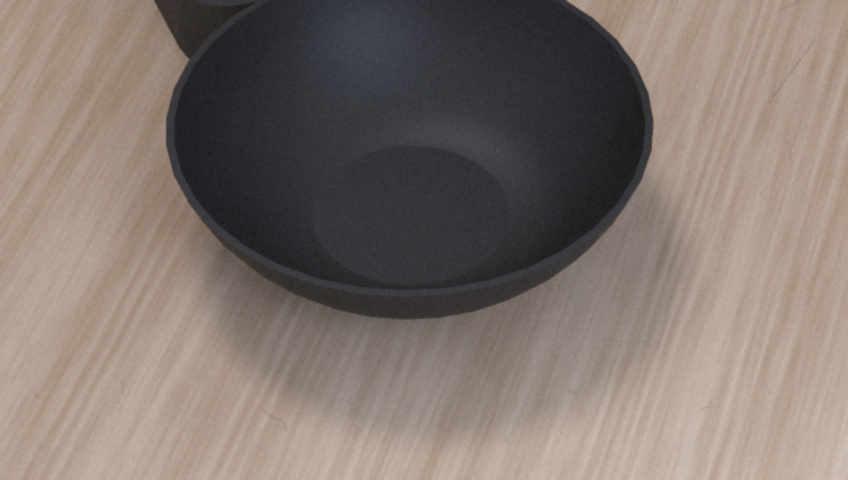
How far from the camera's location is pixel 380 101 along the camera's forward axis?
1.035 m

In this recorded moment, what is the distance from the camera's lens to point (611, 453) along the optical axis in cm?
92.6

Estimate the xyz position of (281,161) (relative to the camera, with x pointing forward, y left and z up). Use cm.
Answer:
(101.4, 5.3, 2.9)

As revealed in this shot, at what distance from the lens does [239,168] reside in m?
0.999

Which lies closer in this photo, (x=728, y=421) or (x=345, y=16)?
(x=728, y=421)

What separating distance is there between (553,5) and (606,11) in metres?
0.078

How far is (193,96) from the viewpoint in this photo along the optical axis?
98.8 cm

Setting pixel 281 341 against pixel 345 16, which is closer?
pixel 281 341

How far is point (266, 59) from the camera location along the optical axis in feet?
3.342

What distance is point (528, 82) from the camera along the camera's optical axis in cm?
102.5

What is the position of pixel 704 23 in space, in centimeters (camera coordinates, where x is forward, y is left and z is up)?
(108.3, -11.2, 8.7)

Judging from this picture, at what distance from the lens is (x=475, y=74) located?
3.391 ft

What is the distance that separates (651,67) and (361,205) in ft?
0.455

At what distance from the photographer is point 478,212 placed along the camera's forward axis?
100.3cm

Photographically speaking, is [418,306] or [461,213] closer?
[418,306]

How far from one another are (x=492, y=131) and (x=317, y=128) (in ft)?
0.218

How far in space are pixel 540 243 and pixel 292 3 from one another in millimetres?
134
